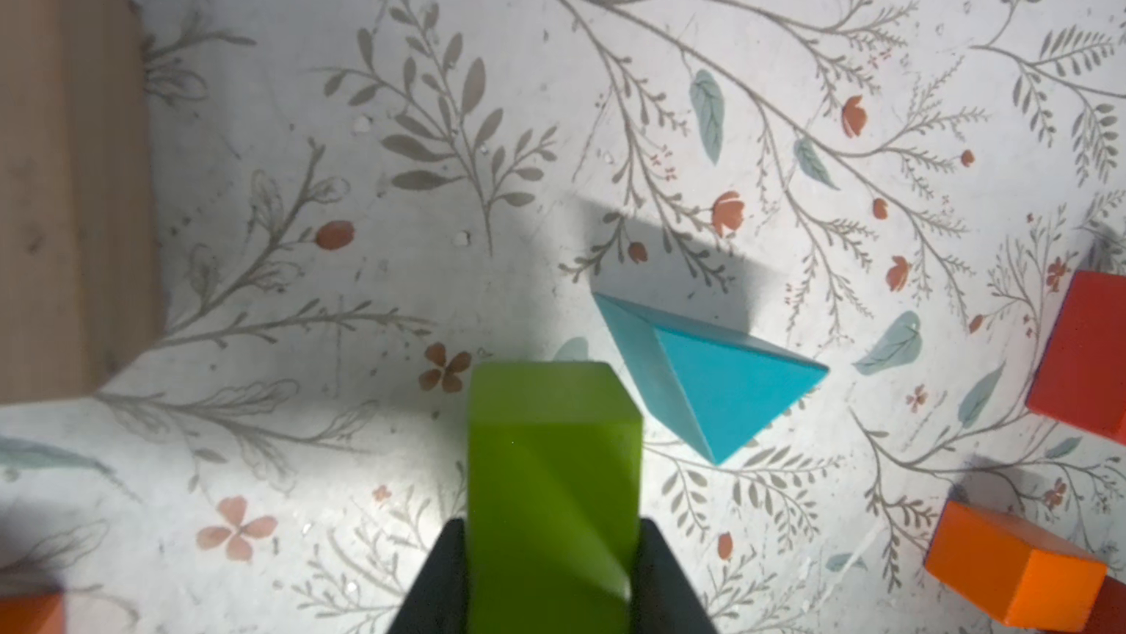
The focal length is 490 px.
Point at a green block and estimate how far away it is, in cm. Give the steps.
Position in the image: (555, 419)
Opposite edges: (467, 532), (638, 535)
Span in the image = √((638 - 467)² + (535 - 532)²) = 171 px
Real span ≈ 2.8 cm
Distance from the camera = focal length · real span / span in the image = 490 · 2.8 / 171 = 8.0 cm
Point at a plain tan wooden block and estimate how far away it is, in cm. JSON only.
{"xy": [1, 278], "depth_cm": 6.5}
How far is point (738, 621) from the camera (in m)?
0.167
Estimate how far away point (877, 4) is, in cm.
14.7
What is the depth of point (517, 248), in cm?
11.8
